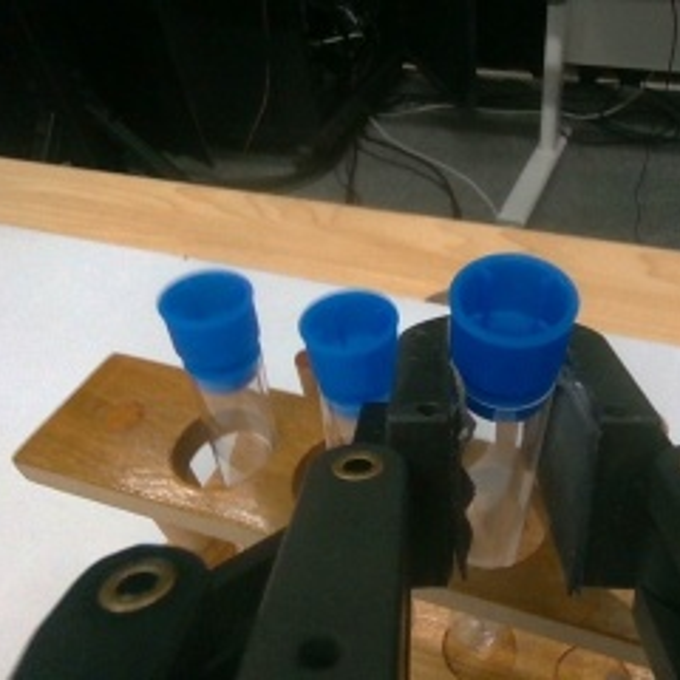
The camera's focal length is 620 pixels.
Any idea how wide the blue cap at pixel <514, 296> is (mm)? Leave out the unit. 13
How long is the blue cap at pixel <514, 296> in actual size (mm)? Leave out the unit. 19
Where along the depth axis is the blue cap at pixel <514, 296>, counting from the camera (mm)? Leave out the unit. 74
